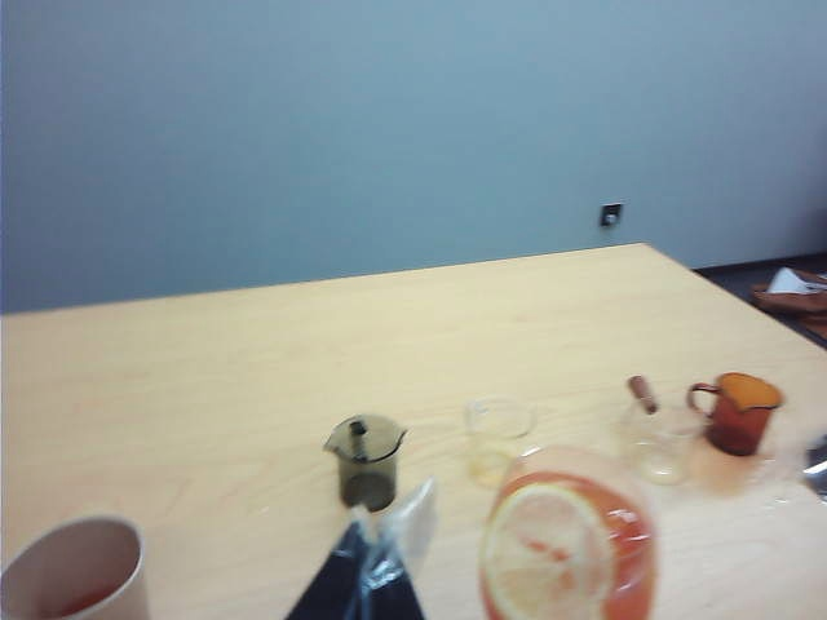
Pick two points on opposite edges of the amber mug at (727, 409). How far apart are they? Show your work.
Actual span ≈ 7.5 cm
Opposite edges: (711, 441), (747, 374)
Apparent span = √((747 − 711)² + (441 − 374)²) = 76 px
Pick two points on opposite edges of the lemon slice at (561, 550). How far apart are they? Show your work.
Actual span ≈ 5.2 cm
Opposite edges: (482, 550), (611, 550)
Apparent span = 611 − 482 = 129 px
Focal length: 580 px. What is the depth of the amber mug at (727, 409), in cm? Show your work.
Depth = focal length × actual span ÷ apparent span = 580 × 7.5 ÷ 76 = 57.2 cm
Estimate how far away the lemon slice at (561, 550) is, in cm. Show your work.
Depth = focal length × actual span ÷ apparent span = 580 × 5.2 ÷ 129 = 23.4 cm
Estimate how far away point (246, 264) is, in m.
1.76
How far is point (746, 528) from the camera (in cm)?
48.8
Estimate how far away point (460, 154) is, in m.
1.90
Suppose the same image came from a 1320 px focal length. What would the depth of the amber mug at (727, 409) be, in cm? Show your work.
Depth = focal length × actual span ÷ apparent span = 1320 × 7.5 ÷ 76 = 130.3 cm
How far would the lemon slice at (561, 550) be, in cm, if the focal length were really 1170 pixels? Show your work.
Depth = focal length × actual span ÷ apparent span = 1170 × 5.2 ÷ 129 = 47.2 cm
